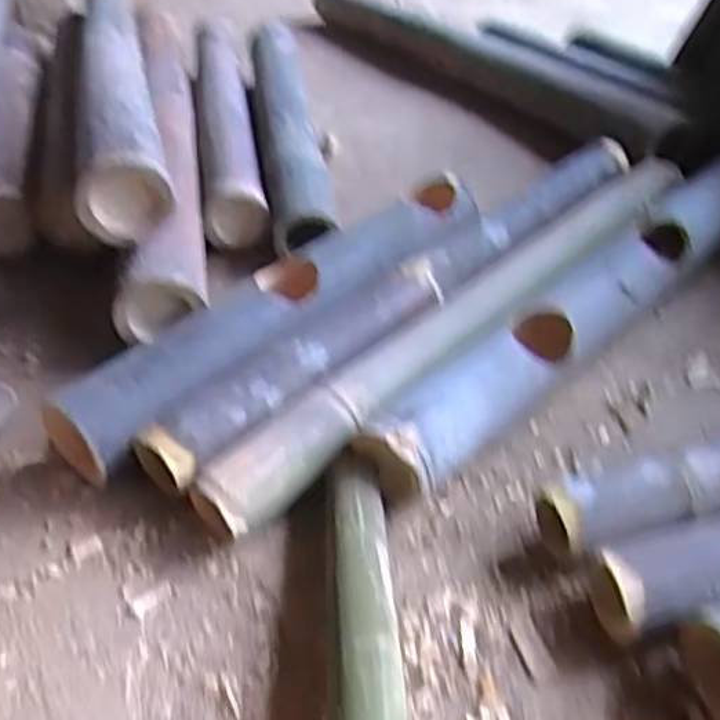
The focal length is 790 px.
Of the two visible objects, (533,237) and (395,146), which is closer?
(533,237)

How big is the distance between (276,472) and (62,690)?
0.623 feet

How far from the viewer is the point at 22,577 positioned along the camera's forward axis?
56.7cm

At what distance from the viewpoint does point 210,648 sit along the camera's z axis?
1.723 ft

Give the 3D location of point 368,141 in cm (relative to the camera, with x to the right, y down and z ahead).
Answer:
(1.3, -30.9, 111.5)

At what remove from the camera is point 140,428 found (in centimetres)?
59.0

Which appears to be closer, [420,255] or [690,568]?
[690,568]

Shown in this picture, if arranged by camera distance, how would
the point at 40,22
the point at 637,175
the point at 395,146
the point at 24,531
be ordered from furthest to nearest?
the point at 40,22 → the point at 395,146 → the point at 637,175 → the point at 24,531

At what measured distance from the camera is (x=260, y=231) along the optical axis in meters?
0.845

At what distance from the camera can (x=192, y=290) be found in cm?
68.6

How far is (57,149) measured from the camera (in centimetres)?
108.1

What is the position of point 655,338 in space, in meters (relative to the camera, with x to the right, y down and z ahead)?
(0.268, -0.019, 0.710)

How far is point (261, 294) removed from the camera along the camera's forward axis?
2.289 feet

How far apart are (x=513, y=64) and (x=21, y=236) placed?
637 mm

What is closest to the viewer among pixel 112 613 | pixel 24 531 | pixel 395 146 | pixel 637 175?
pixel 112 613

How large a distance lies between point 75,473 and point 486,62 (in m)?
0.743

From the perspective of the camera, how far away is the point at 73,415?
597 mm

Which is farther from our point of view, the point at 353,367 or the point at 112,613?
the point at 353,367

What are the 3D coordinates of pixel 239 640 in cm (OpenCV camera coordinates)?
(-8.0, 18.7, 52.9)

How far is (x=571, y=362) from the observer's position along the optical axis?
0.648m

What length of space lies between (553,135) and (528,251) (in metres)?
0.316

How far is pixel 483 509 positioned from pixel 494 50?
68.5 cm

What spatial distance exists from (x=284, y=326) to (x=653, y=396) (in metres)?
0.319
